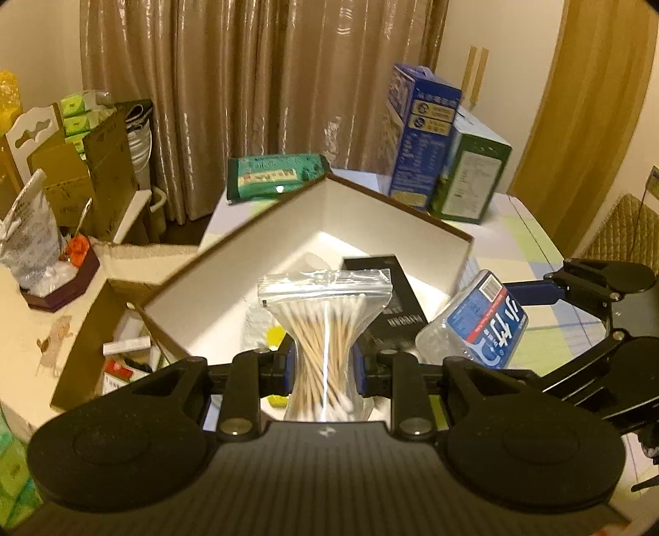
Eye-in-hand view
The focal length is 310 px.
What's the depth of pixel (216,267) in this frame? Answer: 0.352 metres
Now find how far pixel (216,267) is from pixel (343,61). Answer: 1.296 metres
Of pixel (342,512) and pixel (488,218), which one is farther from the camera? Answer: pixel (488,218)
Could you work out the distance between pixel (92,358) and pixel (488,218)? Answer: 0.991 metres
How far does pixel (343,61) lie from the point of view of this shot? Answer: 1.212 metres
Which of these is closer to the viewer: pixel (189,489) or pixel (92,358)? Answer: pixel (189,489)
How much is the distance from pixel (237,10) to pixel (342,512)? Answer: 1.559 metres
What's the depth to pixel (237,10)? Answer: 0.976 metres
